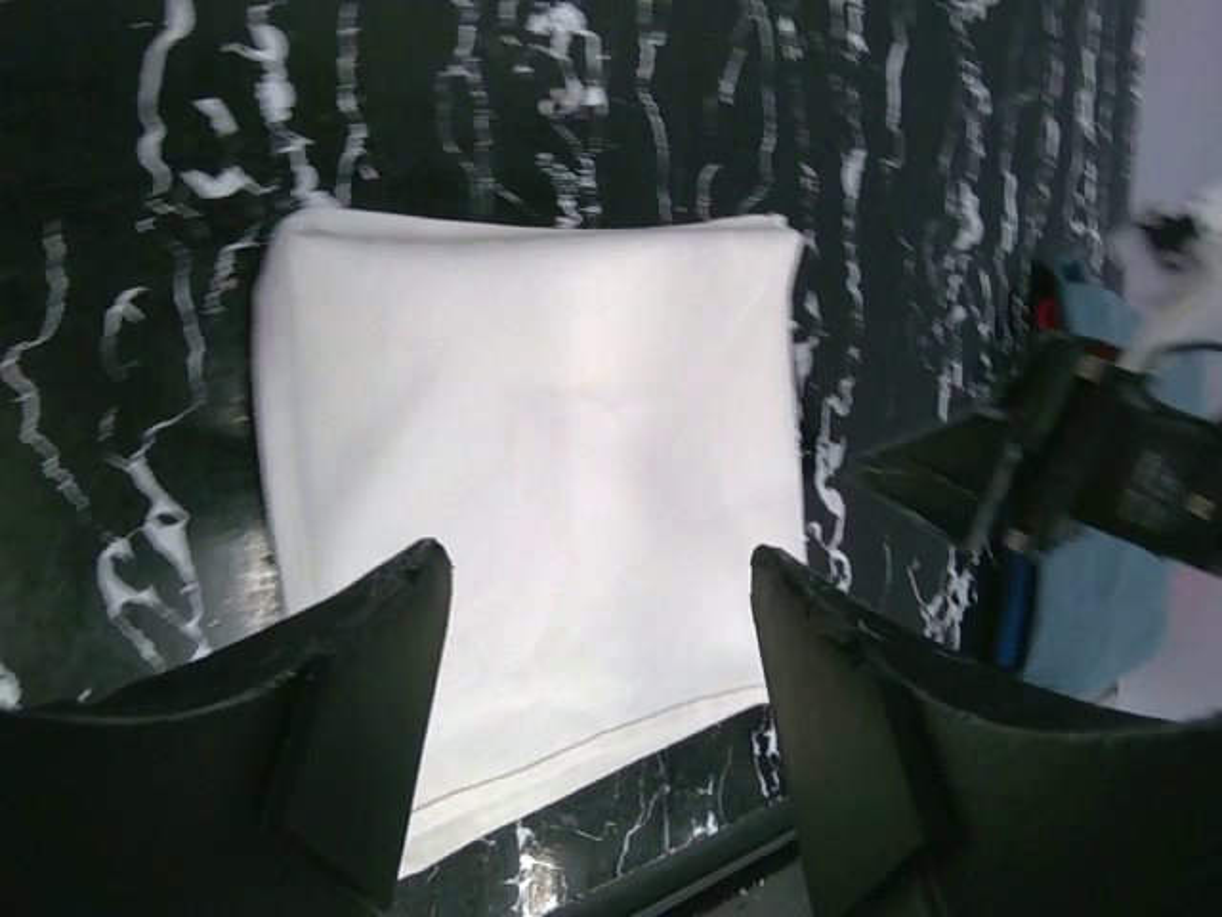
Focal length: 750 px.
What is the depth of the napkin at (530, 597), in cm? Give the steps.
True span: about 24.8 cm
Edge pixels: (525, 227), (533, 810)
Span in pixels = sqrt((533 - 525)^2 + (810 - 227)^2) = 583 px
Depth = focal length * true span / span in pixels = 750 * 24.8 / 583 = 31.9 cm
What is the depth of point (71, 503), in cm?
21.8
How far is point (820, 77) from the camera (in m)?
0.388
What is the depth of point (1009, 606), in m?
0.549
